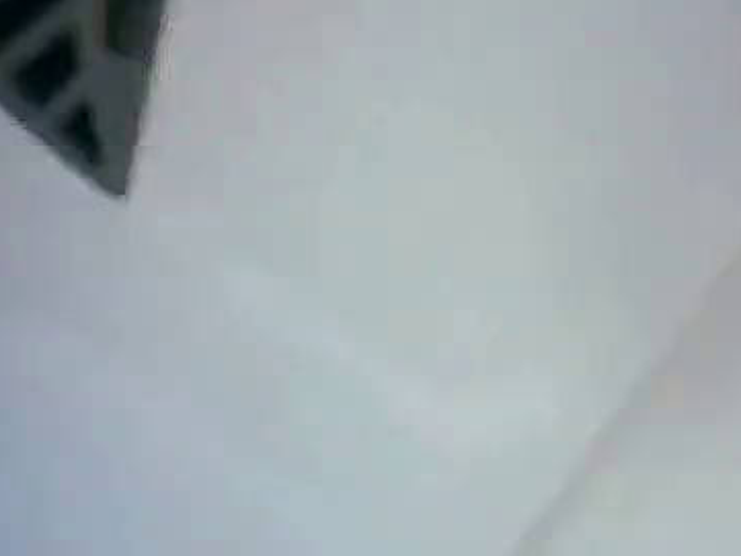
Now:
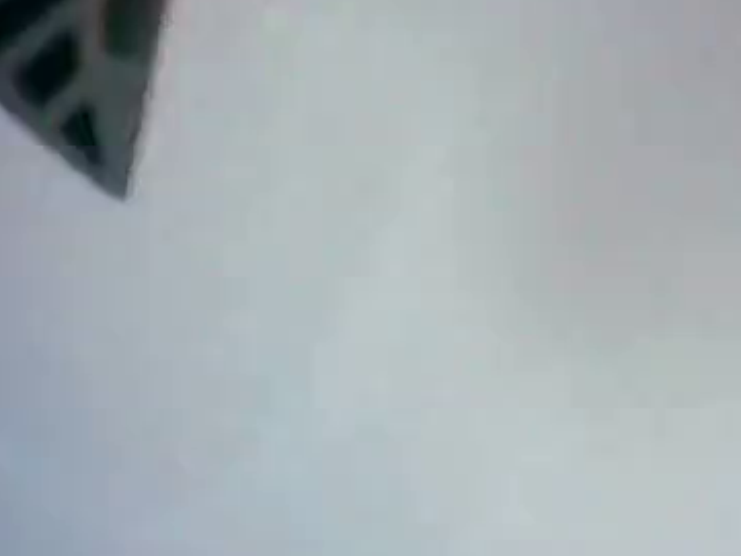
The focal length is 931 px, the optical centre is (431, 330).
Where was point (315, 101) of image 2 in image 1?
[470, 319]
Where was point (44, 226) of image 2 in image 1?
[214, 400]
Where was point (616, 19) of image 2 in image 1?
out of view
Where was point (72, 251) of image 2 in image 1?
[235, 427]
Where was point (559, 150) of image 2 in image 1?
[683, 397]
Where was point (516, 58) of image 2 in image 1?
[655, 305]
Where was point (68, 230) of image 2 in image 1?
[235, 407]
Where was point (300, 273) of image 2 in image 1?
[434, 478]
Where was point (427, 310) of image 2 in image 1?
[544, 532]
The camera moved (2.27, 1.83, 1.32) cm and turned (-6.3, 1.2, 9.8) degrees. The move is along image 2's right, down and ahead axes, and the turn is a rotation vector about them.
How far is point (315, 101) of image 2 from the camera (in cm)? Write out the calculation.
Same point in image 1: (470, 319)
Lens distortion: small
With the camera's turn undone = (470, 319) rotated by (6.3, -1.2, -9.8) degrees = (440, 212)
Parallax in x = 440 - 315 = 125 px
Pixels from centre = 440 - 431 = 9 px
Depth = (focal length · move right - pixels from centre · move ahead) / parallax = (931 · 2.27 - 9 · 1.32) / 125 = (2113.37 - 11.88) / 125 = 2101.49 / 125 = 16.8 cm
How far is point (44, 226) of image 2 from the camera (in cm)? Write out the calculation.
Same point in image 1: (214, 400)
Lens distortion: small
With the camera's turn undone = (214, 400) rotated by (6.3, -1.2, -9.8) degrees = (201, 336)
Parallax in x = 201 - 44 = 157 px
Pixels from centre = 201 - 431 = -230 px
Depth = (focal length · move right - pixels from centre · move ahead) / parallax = (931 · 2.27 - (-230) · 1.32) / 157 = (2113.37 - (-303.6)) / 157 = 2416.97 / 157 = 15.4 cm
